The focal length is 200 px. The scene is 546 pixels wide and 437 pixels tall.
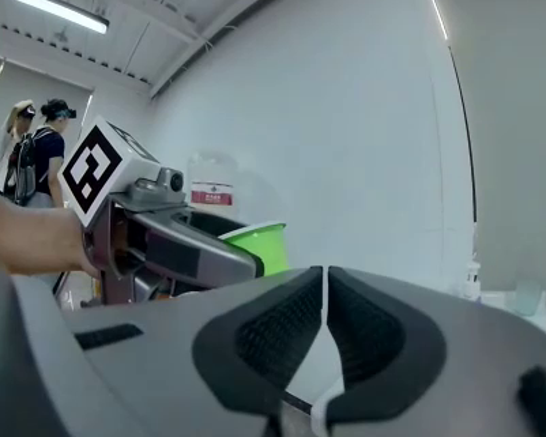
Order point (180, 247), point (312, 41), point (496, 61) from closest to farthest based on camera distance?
point (180, 247)
point (496, 61)
point (312, 41)

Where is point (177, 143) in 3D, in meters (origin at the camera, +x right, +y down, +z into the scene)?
(-1.003, -0.713, 1.996)

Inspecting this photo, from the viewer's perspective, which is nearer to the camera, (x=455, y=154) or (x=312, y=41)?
(x=455, y=154)

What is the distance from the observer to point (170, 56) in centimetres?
215.5

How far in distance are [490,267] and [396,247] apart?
14.91 inches

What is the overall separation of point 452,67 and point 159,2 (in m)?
2.533

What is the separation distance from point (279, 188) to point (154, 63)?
2976mm

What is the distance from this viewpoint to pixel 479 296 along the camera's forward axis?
353 millimetres

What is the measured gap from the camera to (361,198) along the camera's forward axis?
0.689 meters

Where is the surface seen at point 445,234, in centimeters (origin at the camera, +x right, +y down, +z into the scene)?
(50.8, 7.8, 49.3)

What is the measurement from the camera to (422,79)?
1.595ft

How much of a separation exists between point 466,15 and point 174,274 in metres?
1.352

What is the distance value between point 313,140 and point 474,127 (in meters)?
0.675

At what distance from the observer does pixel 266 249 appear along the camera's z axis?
0.496 ft

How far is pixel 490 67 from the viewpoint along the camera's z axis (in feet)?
1.234

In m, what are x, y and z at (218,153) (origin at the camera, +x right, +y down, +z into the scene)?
(-0.285, -0.319, 1.019)

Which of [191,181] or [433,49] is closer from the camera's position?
[433,49]

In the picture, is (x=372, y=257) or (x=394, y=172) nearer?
(x=394, y=172)

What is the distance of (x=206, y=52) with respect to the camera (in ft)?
6.040

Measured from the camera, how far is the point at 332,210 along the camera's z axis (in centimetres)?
77.4

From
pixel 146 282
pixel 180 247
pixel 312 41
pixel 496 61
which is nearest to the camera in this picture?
pixel 180 247

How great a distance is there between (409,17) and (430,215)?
85.6cm

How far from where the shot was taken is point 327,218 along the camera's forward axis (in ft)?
2.595
